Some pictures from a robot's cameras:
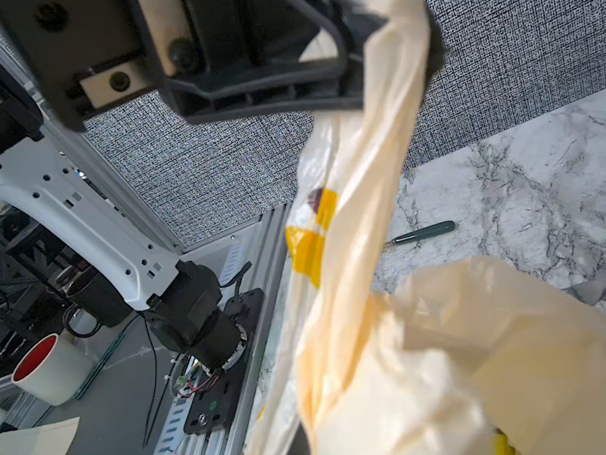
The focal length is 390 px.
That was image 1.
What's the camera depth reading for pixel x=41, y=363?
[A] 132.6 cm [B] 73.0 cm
B
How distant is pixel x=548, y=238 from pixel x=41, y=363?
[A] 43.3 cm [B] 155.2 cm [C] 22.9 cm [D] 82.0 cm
D
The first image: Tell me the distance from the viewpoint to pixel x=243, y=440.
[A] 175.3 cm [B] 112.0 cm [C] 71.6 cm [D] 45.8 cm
D
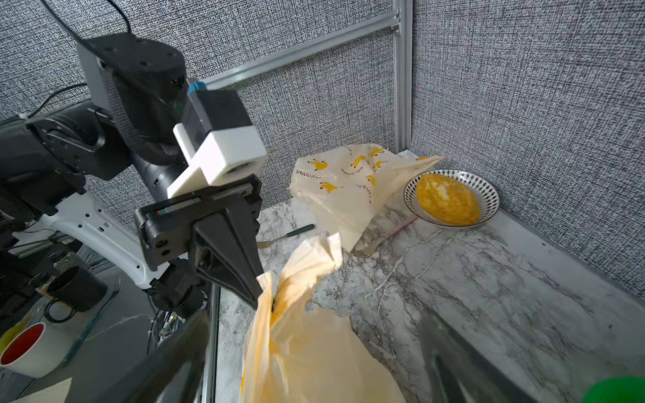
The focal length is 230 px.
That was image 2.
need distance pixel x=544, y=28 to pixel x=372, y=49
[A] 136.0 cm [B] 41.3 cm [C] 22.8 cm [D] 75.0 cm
B
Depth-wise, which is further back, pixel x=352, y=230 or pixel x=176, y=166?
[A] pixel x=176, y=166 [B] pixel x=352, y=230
B
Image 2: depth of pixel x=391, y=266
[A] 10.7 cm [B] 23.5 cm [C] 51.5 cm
C
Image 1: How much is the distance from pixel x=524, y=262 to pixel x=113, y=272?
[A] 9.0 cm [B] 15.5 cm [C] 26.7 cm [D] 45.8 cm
D
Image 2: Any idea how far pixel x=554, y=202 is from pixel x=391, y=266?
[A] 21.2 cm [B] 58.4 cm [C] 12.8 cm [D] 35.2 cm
D
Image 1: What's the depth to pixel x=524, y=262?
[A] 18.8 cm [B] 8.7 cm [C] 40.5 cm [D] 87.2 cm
C
